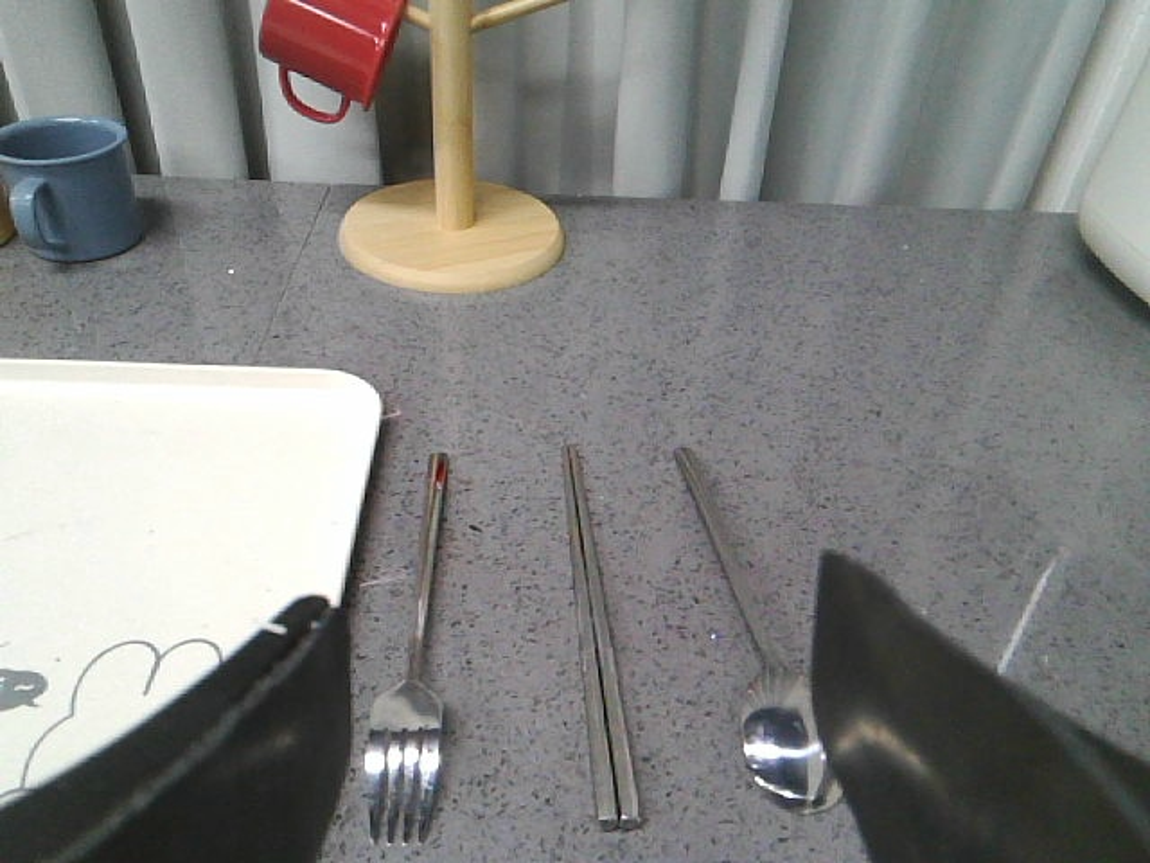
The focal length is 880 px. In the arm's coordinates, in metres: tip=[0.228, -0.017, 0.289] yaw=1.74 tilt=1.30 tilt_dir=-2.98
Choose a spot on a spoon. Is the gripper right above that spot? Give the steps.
Spoon: pixel (784, 754)
Spot straight below the gripper: below the image
Offset right in the image ~ 0.070 m
Offset up in the image ~ 0.102 m
Image right, in the arm's axes = (cos(yaw), sin(yaw)) = (cos(1.74), sin(1.74)) = (-0.168, 0.986)
Image up, in the arm's axes = (-sin(yaw), cos(yaw)) = (-0.986, -0.168)
Move = offset right * image right + offset up * image up = 0.070 * (-0.168, 0.986) + 0.102 * (-0.986, -0.168) = (-0.112, 0.052) m
Goal = tip + move = (0.228, -0.017) + (-0.112, 0.052) = (0.116, 0.035) m
Length of the move = sqrt((-0.112)**2 + 0.052**2) = 0.123 m
Lined up (within 0.02 m)? 0.123 >= 0.02, so no
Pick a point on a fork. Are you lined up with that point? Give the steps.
Fork: pixel (401, 756)
Spot straight below the gripper: below the image
Offset right in the image ~ -0.059 m
Offset up in the image ~ 0.094 m
Image right, in the arm's axes = (cos(yaw), sin(yaw)) = (cos(1.74), sin(1.74)) = (-0.168, 0.986)
Image up, in the arm's axes = (-sin(yaw), cos(yaw)) = (-0.986, -0.168)
Move = offset right * image right + offset up * image up = -0.059 * (-0.168, 0.986) + 0.094 * (-0.986, -0.168) = (-0.083, -0.074) m
Goal = tip + move = (0.228, -0.017) + (-0.083, -0.074) = (0.145, -0.091) m
Length of the move = sqrt((-0.083)**2 + (-0.074)**2) = 0.111 m
Lined up (within 0.02 m)? 0.111 >= 0.02, so no
